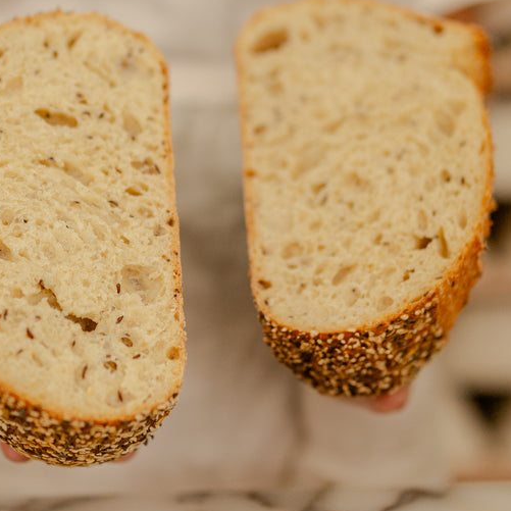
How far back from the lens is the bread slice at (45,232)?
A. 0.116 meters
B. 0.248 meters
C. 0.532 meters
C
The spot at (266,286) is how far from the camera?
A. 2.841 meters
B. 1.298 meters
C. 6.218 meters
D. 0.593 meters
D
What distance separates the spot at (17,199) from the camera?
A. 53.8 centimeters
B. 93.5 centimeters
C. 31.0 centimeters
A
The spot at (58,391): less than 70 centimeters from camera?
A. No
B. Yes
B
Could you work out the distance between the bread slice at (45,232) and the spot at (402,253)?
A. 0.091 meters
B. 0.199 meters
B
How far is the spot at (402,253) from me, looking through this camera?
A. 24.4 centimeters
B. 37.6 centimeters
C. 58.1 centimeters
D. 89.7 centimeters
C
